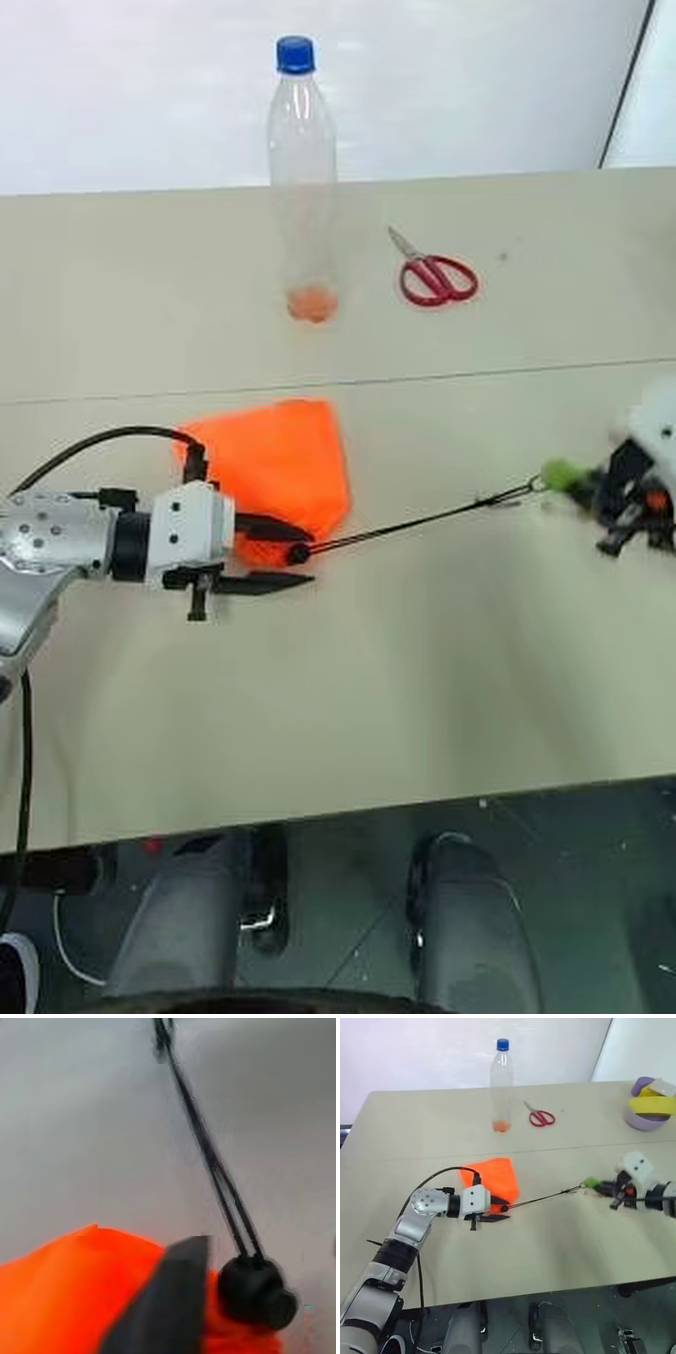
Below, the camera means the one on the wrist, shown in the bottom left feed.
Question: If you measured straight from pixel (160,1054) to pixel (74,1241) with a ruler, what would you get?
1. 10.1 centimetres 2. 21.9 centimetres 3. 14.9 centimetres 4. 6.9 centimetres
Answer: 3

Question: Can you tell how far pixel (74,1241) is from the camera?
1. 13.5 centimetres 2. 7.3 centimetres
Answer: 1

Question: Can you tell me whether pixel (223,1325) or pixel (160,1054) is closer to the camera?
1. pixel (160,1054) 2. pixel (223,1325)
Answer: 2

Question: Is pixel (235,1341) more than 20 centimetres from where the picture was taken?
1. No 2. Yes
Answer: 1

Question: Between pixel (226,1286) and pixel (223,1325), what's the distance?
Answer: 1.2 centimetres

